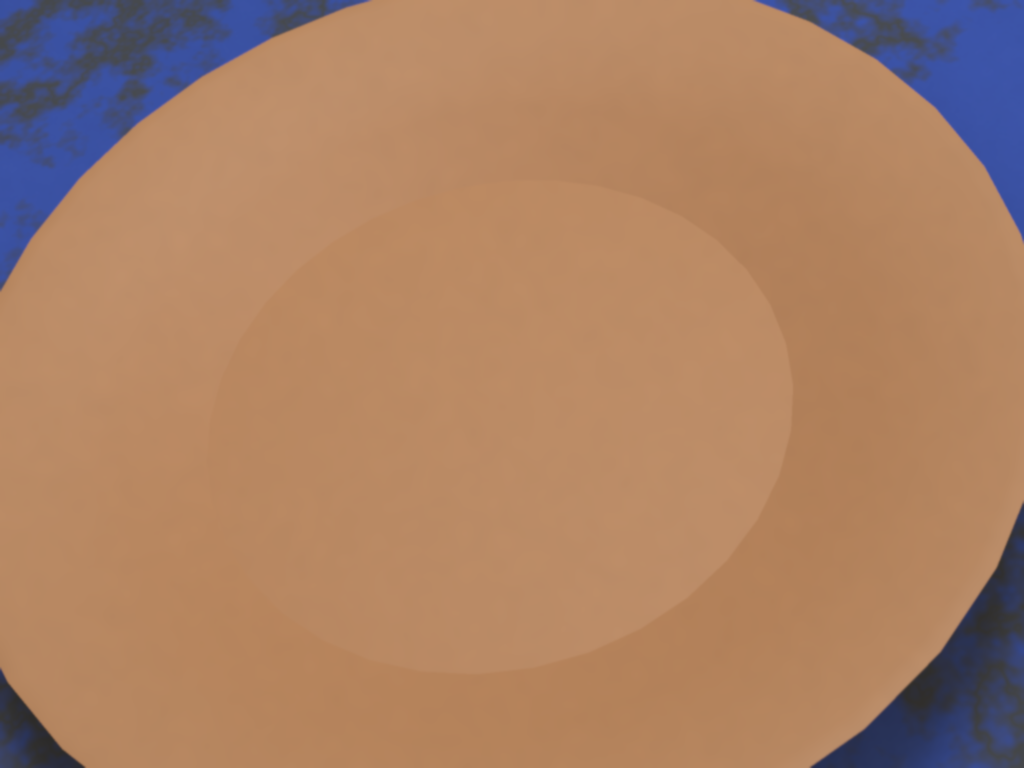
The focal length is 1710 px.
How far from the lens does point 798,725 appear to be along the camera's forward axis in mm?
238

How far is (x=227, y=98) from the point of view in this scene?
331 mm

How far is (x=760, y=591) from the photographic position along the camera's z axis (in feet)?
0.86

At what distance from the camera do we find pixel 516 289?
31.1cm

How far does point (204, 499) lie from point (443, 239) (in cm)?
6.7

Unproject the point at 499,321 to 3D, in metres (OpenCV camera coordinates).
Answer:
(-0.002, -0.011, 0.307)

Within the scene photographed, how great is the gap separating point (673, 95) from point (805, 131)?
2.7 cm

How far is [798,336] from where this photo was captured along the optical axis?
0.29 metres

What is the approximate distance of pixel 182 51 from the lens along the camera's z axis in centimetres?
37.0

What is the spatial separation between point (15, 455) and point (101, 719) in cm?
5.6

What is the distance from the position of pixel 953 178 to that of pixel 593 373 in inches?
2.72

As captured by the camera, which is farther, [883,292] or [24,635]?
[883,292]

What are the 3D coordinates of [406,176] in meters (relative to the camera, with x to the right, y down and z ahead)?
(-0.020, -0.040, 0.329)

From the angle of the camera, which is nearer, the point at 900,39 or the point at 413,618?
the point at 413,618

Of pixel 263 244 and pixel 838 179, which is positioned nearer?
pixel 838 179

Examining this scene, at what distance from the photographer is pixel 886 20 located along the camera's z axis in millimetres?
340

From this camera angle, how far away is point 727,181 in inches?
12.29
